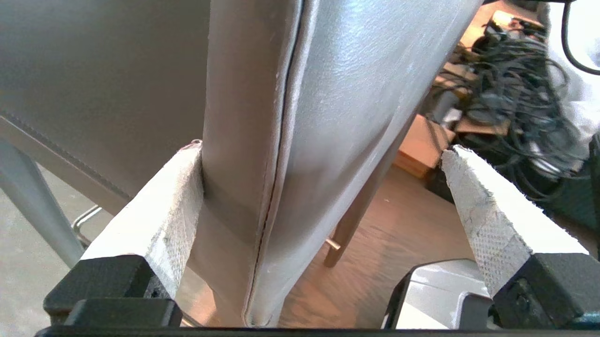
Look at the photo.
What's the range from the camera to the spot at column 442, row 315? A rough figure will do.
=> 50 cm.
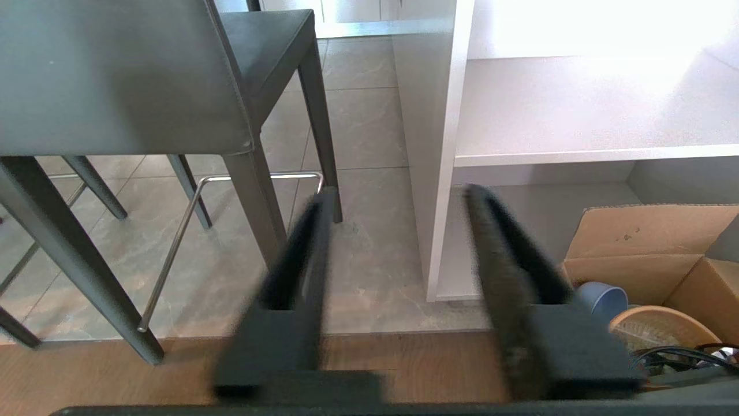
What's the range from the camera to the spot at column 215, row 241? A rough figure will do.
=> 102 cm.
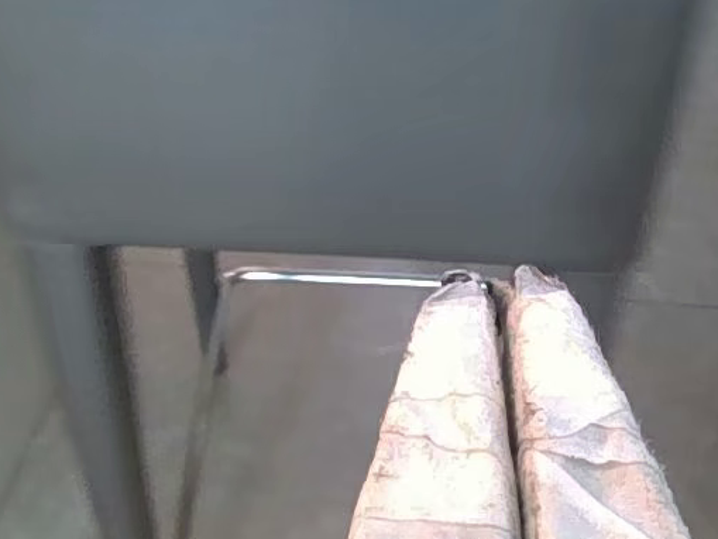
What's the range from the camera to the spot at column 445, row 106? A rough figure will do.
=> 45 cm.
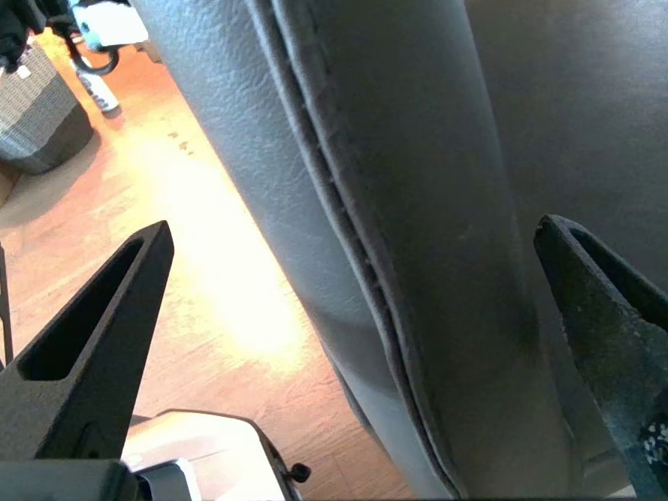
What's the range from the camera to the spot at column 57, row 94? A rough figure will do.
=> 183 cm.
